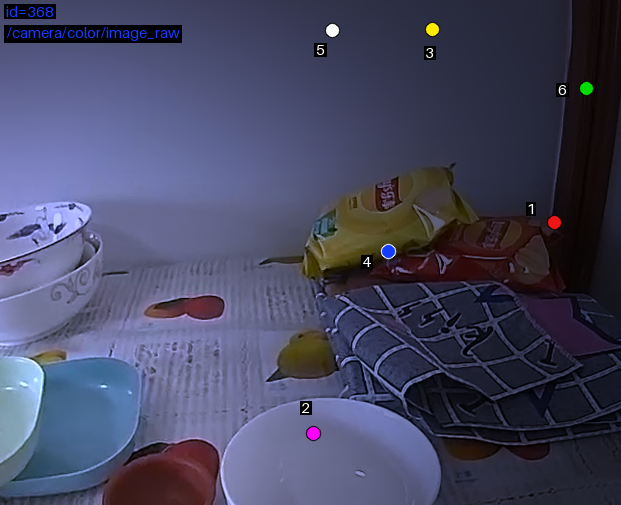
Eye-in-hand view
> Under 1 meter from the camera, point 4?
Yes
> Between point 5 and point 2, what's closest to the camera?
Should be point 2.
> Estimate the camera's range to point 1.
It's roughly 0.787 meters from the lens.
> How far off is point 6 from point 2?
Looks like 0.584 meters.
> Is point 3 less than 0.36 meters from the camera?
No
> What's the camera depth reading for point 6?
0.690 meters, roughly.
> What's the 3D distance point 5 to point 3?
Estimated: 0.119 meters.
